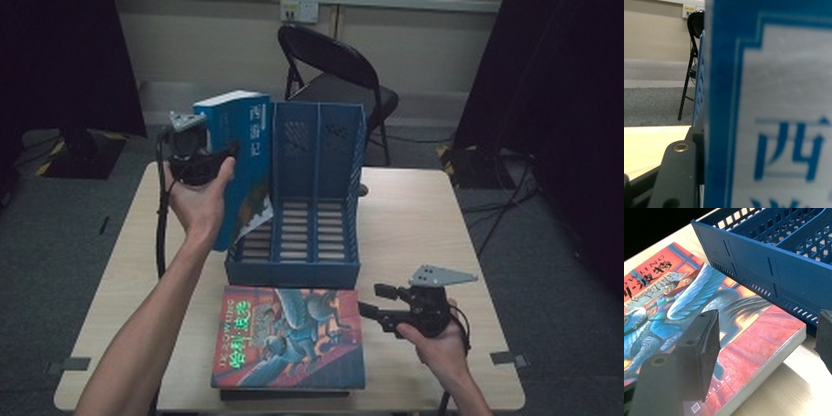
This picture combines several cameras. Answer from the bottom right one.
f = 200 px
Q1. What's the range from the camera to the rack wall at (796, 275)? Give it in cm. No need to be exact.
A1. 19 centimeters

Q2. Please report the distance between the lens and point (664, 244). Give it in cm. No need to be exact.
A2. 53 centimeters

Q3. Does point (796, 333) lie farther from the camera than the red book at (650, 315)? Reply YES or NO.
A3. NO

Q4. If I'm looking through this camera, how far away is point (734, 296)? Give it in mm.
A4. 194 millimeters

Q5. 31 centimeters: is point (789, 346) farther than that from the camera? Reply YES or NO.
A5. NO

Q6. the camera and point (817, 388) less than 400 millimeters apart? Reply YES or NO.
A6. YES

